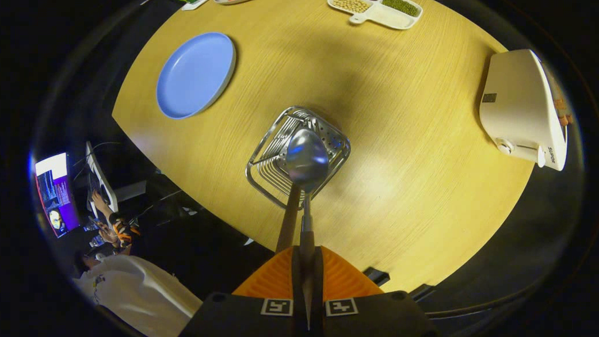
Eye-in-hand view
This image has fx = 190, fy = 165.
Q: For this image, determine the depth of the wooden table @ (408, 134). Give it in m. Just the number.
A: 0.233
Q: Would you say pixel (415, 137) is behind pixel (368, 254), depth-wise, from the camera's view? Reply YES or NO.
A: NO
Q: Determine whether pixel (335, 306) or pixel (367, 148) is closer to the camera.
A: pixel (335, 306)
